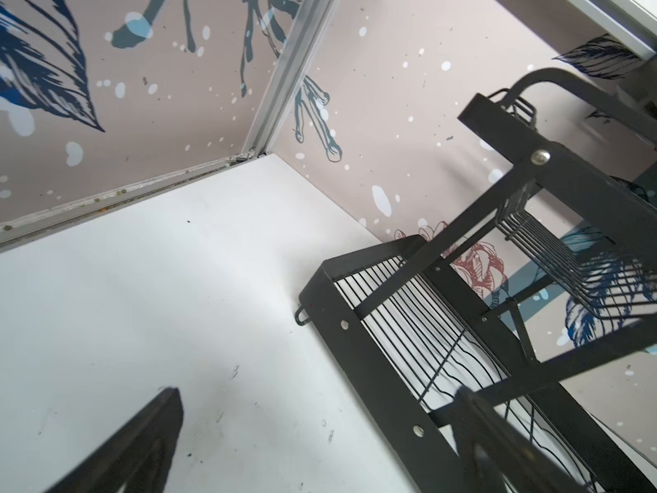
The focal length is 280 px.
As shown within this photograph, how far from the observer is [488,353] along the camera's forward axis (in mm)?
455

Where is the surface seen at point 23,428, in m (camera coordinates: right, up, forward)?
(-0.170, -0.095, 0.147)

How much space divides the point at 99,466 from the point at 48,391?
6.27 inches

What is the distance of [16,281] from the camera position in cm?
18.6

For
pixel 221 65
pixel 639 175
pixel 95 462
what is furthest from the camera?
pixel 639 175

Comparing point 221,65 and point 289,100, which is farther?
point 289,100

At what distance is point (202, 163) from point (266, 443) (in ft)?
1.365

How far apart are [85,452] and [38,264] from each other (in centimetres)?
13.5

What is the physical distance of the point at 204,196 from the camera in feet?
1.156

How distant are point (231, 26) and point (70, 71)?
0.643 feet

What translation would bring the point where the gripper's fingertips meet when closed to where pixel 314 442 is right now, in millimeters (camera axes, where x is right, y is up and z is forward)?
(-6, -104, 140)

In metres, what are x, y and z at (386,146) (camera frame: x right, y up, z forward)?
(0.107, 0.176, 0.526)

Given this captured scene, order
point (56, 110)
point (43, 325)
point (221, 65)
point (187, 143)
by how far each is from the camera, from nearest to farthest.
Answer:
point (43, 325) < point (56, 110) < point (221, 65) < point (187, 143)

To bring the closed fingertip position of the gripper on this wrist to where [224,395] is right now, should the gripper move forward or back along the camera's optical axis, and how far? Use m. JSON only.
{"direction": "forward", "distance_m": 0.122}

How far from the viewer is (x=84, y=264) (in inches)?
8.61

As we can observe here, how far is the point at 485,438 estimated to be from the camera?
0.078m

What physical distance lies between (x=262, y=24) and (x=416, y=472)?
1.710 ft

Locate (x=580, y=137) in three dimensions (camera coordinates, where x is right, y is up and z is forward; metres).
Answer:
(0.387, 0.157, 0.445)

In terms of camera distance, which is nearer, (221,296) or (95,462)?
(95,462)

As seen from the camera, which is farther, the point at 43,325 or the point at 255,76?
the point at 255,76

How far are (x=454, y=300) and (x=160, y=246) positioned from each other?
42.2 centimetres

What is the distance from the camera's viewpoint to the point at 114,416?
6.79 inches

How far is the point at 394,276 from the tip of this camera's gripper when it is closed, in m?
0.149

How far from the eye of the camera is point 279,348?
27.2 centimetres

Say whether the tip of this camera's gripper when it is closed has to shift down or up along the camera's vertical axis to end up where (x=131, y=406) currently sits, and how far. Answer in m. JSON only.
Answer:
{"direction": "down", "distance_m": 0.051}

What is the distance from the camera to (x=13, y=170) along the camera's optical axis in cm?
22.7

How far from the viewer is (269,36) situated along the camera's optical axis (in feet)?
1.361
